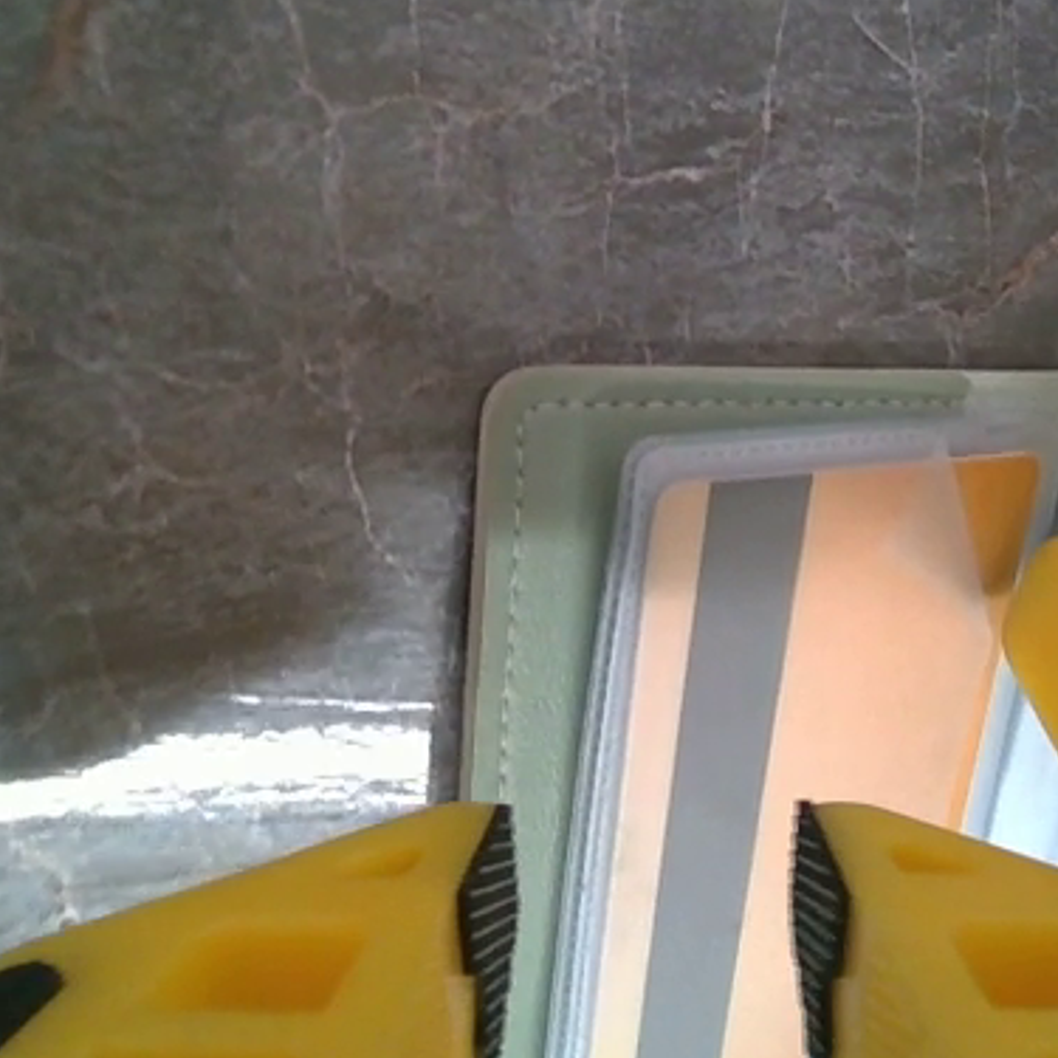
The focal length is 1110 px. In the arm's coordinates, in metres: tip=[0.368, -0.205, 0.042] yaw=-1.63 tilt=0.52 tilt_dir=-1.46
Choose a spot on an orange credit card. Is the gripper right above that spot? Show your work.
Orange credit card: at (881, 667)
Spot straight below the gripper: (525, 696)
Gap right in the picture ~ 0.042 m
Gap up in the picture ~ -0.006 m, ignoring height (the point only appears above the landing spot because of the viewpoint)
Picture right, in the arm's axes = (cos(yaw), sin(yaw)) = (cos(-1.63), sin(-1.63)) = (-0.059, -0.998)
Picture up, in the arm's axes = (-sin(yaw), cos(yaw)) = (0.998, -0.059)
Move = gap right * picture right + gap up * picture up = 0.042 * (-0.059, -0.998) + (-0.006) * (0.998, -0.059) = (-0.008, -0.042) m
New position = tip + move = (0.368, -0.205) + (-0.008, -0.042) = (0.360, -0.247) m
Length of the move = sqrt((-0.008)**2 + (-0.042)**2) = 0.043 m
Lined up (within 0.02 m)? 0.043 >= 0.02, so no
